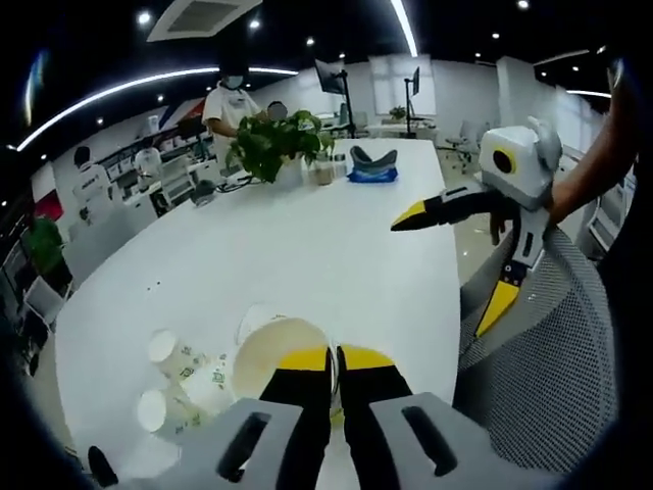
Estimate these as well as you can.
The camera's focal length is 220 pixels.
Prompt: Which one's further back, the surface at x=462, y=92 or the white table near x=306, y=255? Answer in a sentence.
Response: The surface at x=462, y=92 is further.

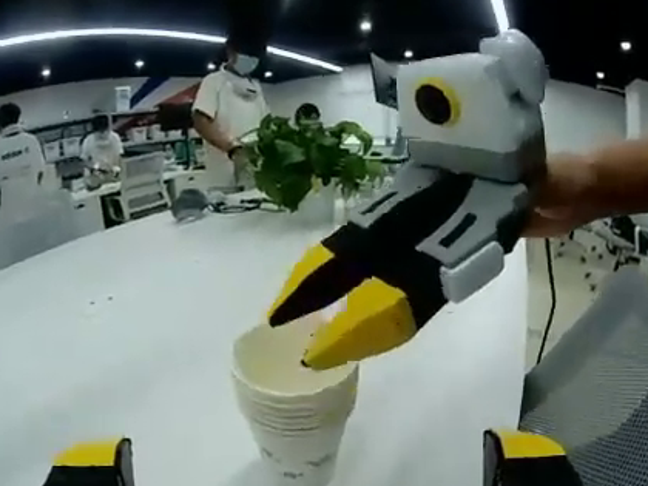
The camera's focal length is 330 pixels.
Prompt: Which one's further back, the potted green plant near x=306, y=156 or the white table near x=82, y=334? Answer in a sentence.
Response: The potted green plant is further.

